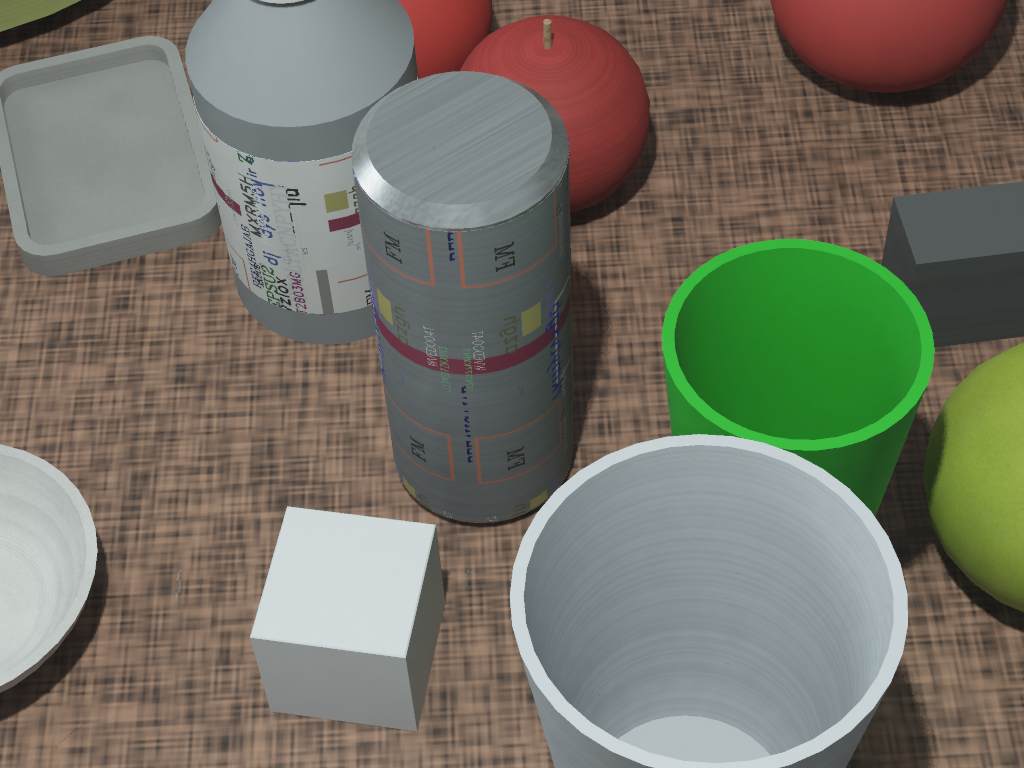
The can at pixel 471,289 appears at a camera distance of 18.6 in.
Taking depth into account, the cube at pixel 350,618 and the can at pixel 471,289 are 3.6 in apart.
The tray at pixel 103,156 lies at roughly 25.6 in from the camera.
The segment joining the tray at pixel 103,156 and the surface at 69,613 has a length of 7.6 in.
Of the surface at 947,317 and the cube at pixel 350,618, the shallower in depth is the cube at pixel 350,618.
